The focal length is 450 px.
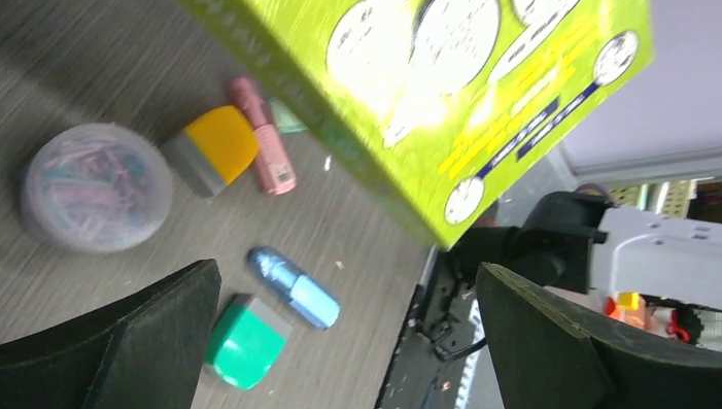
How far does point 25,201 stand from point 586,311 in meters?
0.224

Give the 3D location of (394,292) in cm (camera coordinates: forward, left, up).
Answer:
(41.5, -3.2, -8.2)

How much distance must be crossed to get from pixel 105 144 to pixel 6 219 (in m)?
0.068

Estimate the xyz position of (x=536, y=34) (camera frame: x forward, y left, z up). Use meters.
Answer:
(0.168, -0.065, 0.064)

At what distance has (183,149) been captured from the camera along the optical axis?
26.4cm

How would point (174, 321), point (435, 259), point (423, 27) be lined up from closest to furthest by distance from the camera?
point (174, 321)
point (423, 27)
point (435, 259)

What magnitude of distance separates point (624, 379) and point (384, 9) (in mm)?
113

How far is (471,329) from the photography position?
481 millimetres

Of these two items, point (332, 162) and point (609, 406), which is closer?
point (609, 406)

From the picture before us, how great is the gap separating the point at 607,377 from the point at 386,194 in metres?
0.118

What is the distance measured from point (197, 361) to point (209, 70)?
0.231 meters

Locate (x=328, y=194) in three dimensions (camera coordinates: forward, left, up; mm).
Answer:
(369, 27, 8)

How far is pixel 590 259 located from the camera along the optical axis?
0.364 metres

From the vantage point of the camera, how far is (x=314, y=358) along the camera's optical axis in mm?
343

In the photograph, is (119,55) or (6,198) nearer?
(6,198)

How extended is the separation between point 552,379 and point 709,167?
73.2cm

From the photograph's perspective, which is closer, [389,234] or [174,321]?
[174,321]

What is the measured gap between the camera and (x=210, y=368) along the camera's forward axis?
26.9 cm

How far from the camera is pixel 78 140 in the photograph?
0.653 ft

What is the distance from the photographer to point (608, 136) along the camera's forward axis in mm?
692

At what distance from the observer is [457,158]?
0.180m

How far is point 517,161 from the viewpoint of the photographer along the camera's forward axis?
202mm

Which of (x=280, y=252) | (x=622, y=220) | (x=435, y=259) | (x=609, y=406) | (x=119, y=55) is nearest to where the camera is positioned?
(x=609, y=406)
